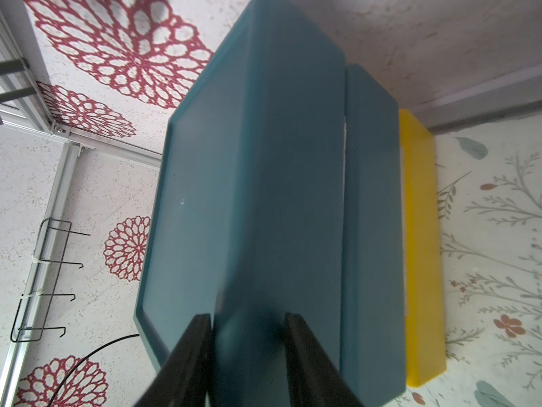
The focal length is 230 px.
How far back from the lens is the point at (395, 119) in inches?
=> 8 in
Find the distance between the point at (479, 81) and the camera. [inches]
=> 10 in
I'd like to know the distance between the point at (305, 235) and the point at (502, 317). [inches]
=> 8 in
